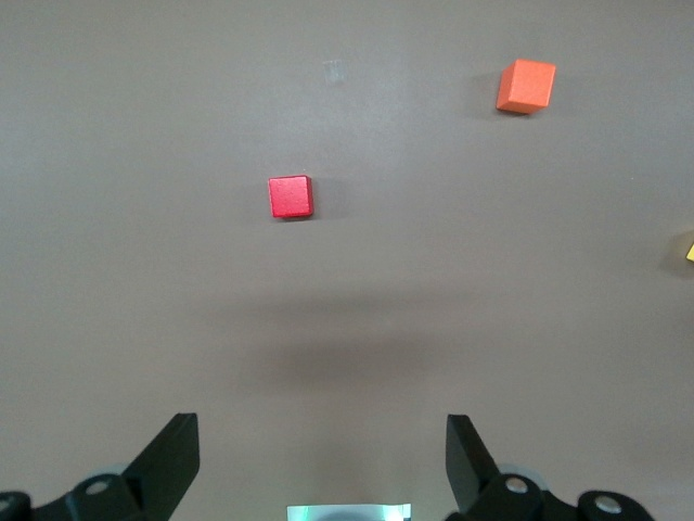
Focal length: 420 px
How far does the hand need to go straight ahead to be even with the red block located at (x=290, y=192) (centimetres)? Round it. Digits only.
38

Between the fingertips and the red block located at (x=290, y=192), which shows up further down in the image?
the fingertips

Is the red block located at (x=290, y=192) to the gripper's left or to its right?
left

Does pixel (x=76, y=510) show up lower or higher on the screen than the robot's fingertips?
lower

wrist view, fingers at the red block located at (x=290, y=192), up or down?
up

